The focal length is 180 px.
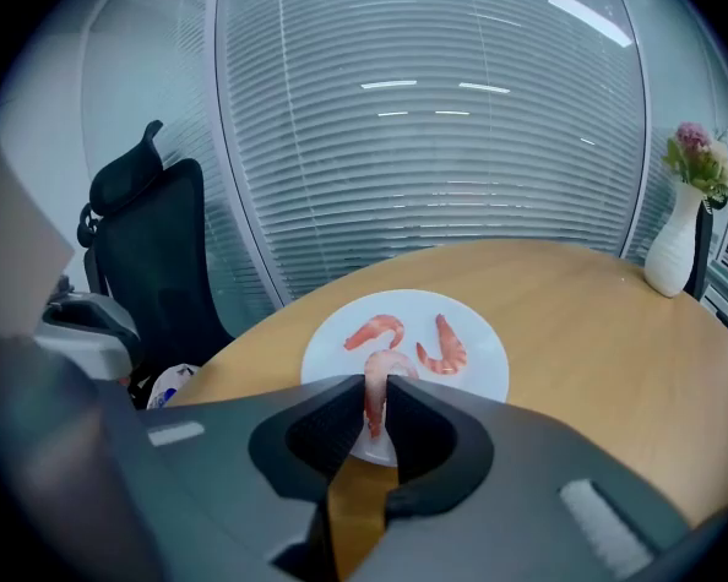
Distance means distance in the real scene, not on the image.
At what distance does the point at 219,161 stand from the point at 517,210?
0.652 m

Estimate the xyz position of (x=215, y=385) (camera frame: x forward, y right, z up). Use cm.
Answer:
(13.5, -13.7, -8.6)

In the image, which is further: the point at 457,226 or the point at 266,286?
the point at 266,286

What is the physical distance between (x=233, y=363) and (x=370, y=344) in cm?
13.6

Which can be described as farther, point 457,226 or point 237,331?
point 237,331

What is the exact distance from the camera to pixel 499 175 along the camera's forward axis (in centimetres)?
27.1

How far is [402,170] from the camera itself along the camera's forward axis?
30.8cm

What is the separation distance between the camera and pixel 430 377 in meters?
0.115

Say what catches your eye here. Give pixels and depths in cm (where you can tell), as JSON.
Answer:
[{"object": "plate", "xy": [478, 370], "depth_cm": 10.8}, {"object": "table", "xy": [595, 343]}, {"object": "shrimp", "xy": [380, 368]}]

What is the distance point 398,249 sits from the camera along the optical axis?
406mm

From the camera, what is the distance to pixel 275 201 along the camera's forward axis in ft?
1.249

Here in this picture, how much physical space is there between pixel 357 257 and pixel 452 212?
23.6cm

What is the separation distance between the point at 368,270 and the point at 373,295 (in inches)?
3.20

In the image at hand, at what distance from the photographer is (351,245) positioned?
420 mm

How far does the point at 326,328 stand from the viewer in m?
0.164

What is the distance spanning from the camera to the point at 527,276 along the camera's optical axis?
196mm

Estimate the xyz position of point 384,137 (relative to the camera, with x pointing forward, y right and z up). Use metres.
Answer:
(0.277, 0.033, 0.280)

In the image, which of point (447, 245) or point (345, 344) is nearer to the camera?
point (345, 344)
